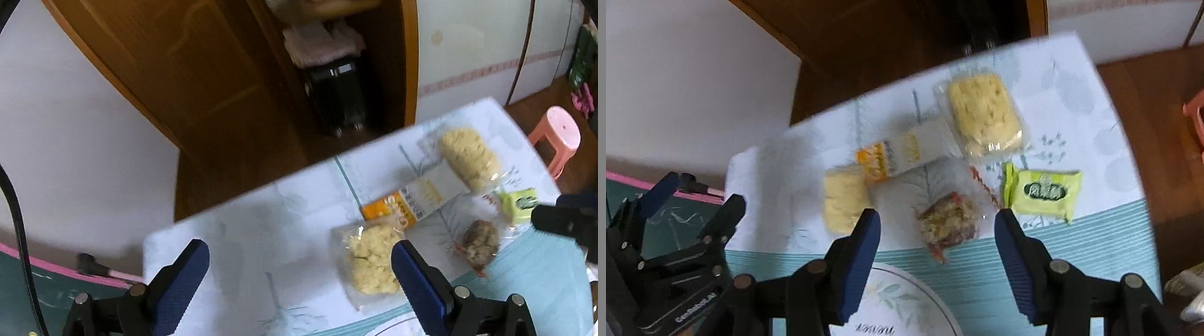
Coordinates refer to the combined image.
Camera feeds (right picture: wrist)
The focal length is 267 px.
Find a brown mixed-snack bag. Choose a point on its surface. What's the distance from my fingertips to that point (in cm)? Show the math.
Where the fingertips would meet: at (939, 218), depth: about 12.9 cm
Brown mixed-snack bag: at (946, 221), depth: about 22.2 cm
Ahead = object depth - fingertip depth = 22.2 - 12.9 = 9.3 cm
Right of the fingertips: about 0.7 cm
Down from the fingertips: about 2.9 cm
Distance = sqrt(ahead^2 + right^2 + down^2) = sqrt(9.3^2 + 0.7^2 + 2.9^2) = 9.8 cm
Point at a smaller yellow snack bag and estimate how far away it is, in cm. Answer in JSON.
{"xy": [845, 202], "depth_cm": 26.1}
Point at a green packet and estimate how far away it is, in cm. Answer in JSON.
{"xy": [1043, 193], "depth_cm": 21.4}
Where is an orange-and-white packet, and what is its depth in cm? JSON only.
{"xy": [892, 158], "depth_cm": 27.6}
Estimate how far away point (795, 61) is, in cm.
142.0
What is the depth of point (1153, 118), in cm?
75.0
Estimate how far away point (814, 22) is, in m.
1.255
